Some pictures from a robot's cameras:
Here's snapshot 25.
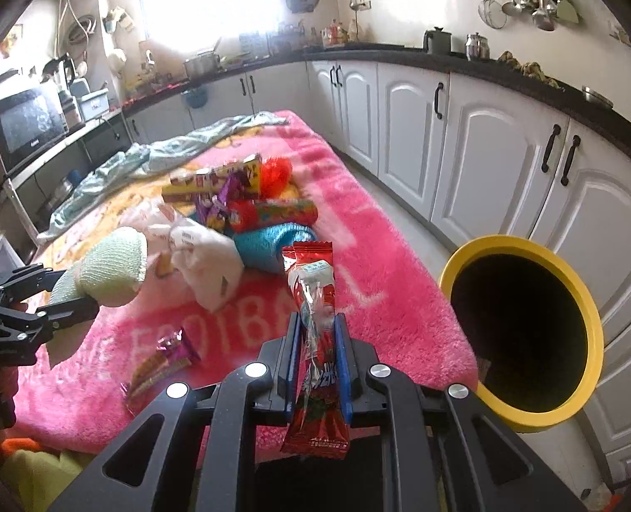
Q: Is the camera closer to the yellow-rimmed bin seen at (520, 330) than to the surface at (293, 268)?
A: No
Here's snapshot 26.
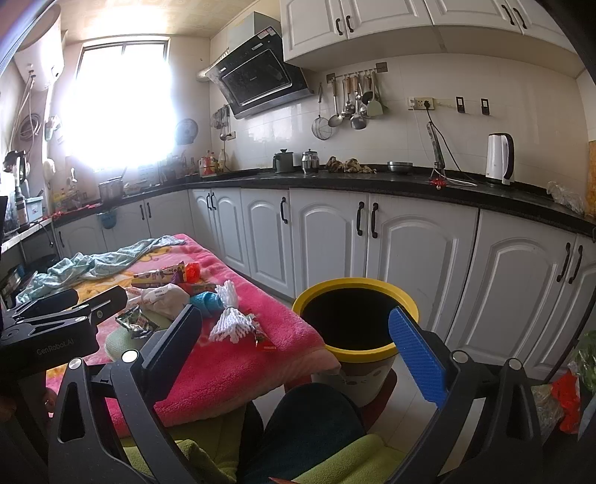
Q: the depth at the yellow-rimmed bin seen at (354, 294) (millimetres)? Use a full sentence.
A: As far as I can tell, the yellow-rimmed bin seen at (354, 294) is 570 mm from the camera.
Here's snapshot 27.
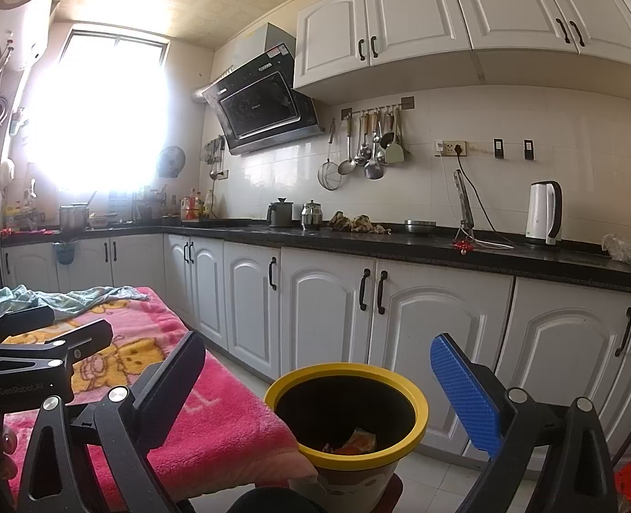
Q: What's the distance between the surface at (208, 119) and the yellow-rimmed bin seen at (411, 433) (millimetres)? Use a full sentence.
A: The 3D distance between the surface at (208, 119) and the yellow-rimmed bin seen at (411, 433) comes to 2858 mm.
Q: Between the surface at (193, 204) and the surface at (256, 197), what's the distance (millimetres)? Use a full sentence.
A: A string stretched from the surface at (193, 204) to the surface at (256, 197) would measure 603 mm.
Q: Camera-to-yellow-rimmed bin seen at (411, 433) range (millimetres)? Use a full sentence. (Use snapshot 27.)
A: The yellow-rimmed bin seen at (411, 433) lies at roughly 324 mm from the camera.
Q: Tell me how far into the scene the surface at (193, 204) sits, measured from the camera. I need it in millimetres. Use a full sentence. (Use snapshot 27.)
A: The image puts the surface at (193, 204) at a depth of 2119 mm.
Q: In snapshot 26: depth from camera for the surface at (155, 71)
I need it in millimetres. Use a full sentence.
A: The camera sees the surface at (155, 71) at a depth of 1634 mm.
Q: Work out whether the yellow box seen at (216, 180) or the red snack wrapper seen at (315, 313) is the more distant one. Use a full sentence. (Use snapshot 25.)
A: Measured from the camera, the farther of the yellow box seen at (216, 180) and the red snack wrapper seen at (315, 313) is the yellow box.
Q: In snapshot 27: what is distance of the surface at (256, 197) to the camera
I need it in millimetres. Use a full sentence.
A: As far as I can tell, the surface at (256, 197) is 1956 mm from the camera.
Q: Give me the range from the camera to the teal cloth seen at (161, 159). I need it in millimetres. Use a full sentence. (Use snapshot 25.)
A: The distance between the lens and the teal cloth seen at (161, 159) is 485 mm.
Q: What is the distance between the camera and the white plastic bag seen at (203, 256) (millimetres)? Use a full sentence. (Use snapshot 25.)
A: Along the camera's viewing axis, the white plastic bag seen at (203, 256) is 191 mm out.
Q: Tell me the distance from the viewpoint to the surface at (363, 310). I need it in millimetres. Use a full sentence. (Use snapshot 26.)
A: Measured from the camera, the surface at (363, 310) is 570 mm away.
